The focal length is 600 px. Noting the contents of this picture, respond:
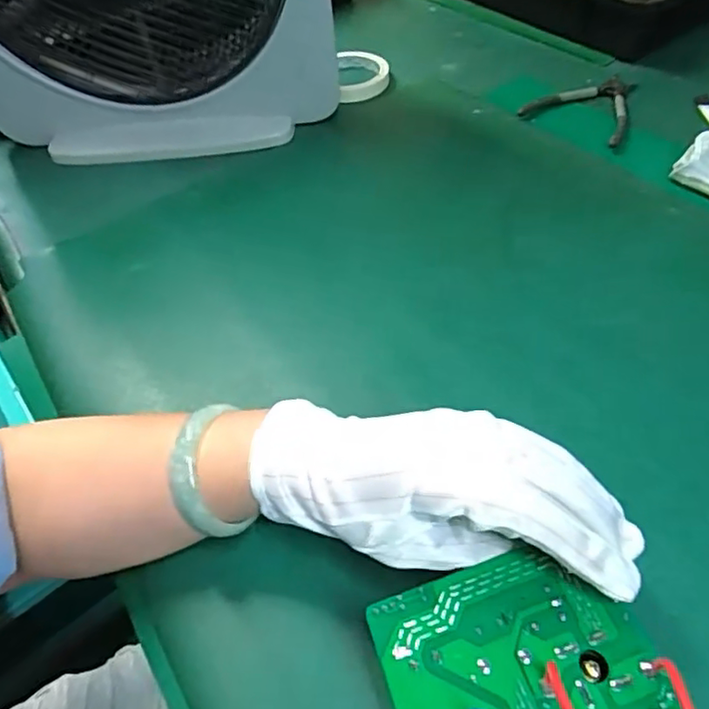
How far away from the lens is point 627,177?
0.528 metres

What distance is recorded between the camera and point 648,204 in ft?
1.654

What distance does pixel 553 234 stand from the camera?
0.492 meters

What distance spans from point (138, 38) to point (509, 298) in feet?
1.340

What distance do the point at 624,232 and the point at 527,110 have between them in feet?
0.663

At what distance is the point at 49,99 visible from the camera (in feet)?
1.925

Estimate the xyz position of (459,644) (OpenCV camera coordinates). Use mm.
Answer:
(46, 123, 267)

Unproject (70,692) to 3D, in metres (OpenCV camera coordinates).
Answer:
(-0.193, 0.229, 0.442)

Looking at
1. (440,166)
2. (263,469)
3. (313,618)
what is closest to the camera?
(263,469)

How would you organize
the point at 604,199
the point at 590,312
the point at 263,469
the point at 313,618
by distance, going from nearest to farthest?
the point at 263,469 < the point at 313,618 < the point at 590,312 < the point at 604,199

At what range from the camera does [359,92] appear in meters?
0.652

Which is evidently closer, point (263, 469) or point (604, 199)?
point (263, 469)

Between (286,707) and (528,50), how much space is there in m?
0.736

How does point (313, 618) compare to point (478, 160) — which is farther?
point (478, 160)

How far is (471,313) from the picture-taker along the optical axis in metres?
0.457

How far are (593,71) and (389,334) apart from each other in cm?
44.8

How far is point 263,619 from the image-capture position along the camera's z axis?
0.335m

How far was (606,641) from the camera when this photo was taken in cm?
26.2

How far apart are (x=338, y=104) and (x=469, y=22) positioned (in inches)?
10.54

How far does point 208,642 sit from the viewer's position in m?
0.331

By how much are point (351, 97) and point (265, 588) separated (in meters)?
0.525

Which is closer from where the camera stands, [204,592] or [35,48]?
[204,592]

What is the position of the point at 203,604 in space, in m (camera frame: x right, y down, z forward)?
(-0.081, 0.133, 0.341)
